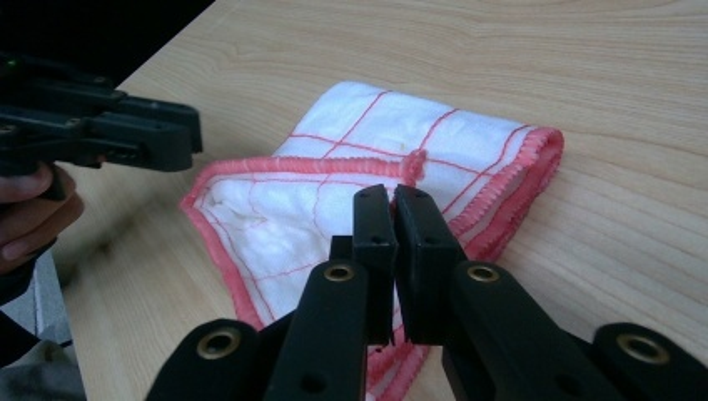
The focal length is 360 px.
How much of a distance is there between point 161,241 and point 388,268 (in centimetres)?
21.9

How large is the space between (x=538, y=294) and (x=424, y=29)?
20.3cm

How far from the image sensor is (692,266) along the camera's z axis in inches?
4.66

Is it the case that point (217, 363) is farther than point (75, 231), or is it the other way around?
point (75, 231)

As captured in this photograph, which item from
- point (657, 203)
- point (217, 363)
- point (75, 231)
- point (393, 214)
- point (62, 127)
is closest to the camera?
point (217, 363)

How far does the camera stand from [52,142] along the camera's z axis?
0.160m

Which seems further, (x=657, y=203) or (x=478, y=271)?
(x=657, y=203)

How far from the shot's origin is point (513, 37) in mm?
216

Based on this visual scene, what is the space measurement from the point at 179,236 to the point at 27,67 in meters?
0.120

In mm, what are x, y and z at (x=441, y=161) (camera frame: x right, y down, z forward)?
(39, -17, 159)

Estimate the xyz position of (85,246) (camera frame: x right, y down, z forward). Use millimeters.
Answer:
(-212, 37, 285)

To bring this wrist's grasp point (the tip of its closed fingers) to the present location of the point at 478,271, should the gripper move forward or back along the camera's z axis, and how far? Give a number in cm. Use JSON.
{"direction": "back", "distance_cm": 3.9}

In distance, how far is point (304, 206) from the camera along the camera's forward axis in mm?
177

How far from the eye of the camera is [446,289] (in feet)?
0.250

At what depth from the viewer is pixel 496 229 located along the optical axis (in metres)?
0.130

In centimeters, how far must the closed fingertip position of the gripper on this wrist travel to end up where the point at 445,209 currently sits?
3.9

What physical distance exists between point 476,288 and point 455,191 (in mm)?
80

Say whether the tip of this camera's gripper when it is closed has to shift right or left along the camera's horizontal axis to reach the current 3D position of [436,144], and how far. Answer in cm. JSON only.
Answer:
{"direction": "right", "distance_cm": 2.9}

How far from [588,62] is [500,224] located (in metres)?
0.115

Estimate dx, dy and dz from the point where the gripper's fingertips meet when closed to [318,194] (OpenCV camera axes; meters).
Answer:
(-0.026, -0.009, 0.062)

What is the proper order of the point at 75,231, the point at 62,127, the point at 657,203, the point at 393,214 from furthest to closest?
the point at 75,231, the point at 62,127, the point at 657,203, the point at 393,214

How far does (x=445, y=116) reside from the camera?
0.565 feet

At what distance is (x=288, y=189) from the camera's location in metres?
0.185

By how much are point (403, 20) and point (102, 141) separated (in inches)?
8.67

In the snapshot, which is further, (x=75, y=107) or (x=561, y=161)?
(x=75, y=107)

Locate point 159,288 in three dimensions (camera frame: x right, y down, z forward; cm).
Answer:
(-11.8, 5.4, 22.0)

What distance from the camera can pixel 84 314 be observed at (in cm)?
23.5
